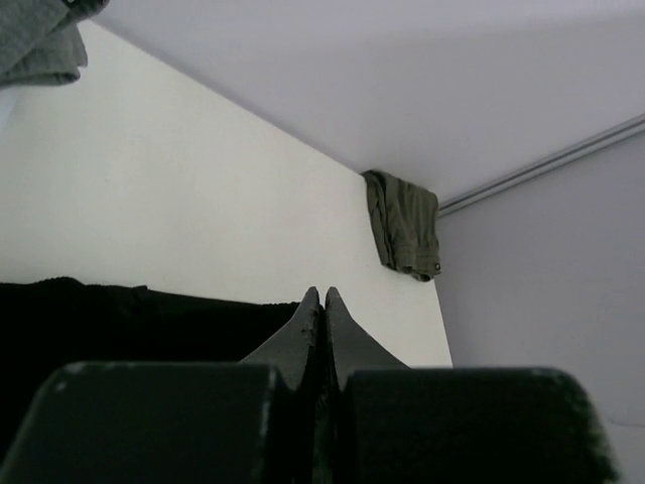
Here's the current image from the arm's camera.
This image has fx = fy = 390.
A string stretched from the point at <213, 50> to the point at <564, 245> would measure 32.6 inches.
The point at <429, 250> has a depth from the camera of 36.7 inches.
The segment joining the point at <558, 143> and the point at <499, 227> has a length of 9.2 inches.
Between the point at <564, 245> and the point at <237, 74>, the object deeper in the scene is the point at <564, 245>.
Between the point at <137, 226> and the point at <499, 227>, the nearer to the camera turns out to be the point at <137, 226>.
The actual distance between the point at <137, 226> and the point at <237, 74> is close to 12.1 inches.
